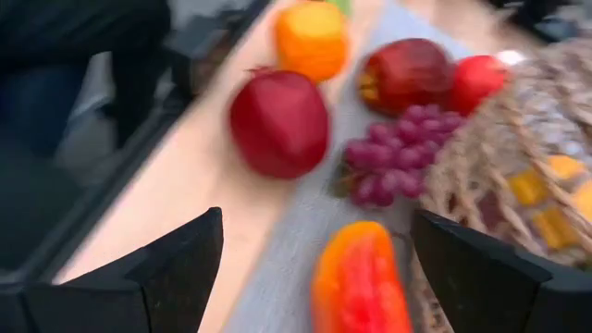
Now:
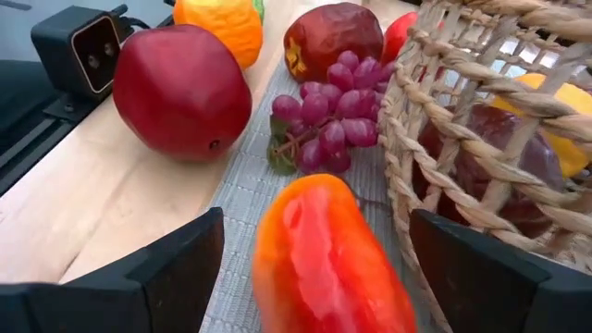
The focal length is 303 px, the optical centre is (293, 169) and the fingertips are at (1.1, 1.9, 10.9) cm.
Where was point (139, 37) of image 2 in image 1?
[257, 82]
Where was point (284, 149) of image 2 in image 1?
[345, 180]
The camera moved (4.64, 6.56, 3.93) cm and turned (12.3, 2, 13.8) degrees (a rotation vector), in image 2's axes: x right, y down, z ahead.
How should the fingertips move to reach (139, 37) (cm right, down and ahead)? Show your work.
In image 1: (257, 82)
Lens distortion: small
Corrected for the turn = (257, 82) rotated by (-12.3, -2, -13.8) degrees = (236, 160)
Shift in y = 160 − 37 = 123 px
Pixels from centre = 160 − 169 = -9 px
Depth = (focal length × move down − pixels from centre × move ahead) / shift = (303 × 6.56 − (-9) × 3.93) / 123 = (1987.68 − (-35.37)) / 123 = 2023.05 / 123 = 16.4 cm
Right of the camera ≈ -8.4 cm
Down from the camera ≈ -7.3 cm
From the fingertips = (right, down, depth) − fingertips = (-8.4, -7.3, 16.4) − (1.1, 1.9, 10.9) = (-9.5, -9.2, 5.5) cm
If I closed now, would that point be between the fingertips? no
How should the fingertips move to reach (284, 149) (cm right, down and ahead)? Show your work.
In image 1: (345, 180)
Lens distortion: small
Corrected for the turn = (345, 180) rotated by (-12.3, -2, -13.8) degrees = (345, 234)
Shift in y = 234 − 149 = 85 px
Pixels from centre = 234 − 169 = 65 px
Depth = (focal length × move down − pixels from centre × move ahead) / shift = (303 × 6.56 − 65 × 3.93) / 85 = (1987.68 − 255.45) / 85 = 1732.23 / 85 = 20.4 cm
Right of the camera = (x − centre x) × depth / focal length = (284 − 293) × 20.4 / 303 = -0.6 cm
Down from the camera = (y − centre y) × depth / focal length = (149 − 169) × 20.4 / 303 = -1.3 cm
From the fingertips = (right, down, depth) − fingertips = (-0.6, -1.3, 20.4) − (1.1, 1.9, 10.9) = (-1.7, -3.2, 9.5) cm
If I closed now, would that point be between the fingertips? no
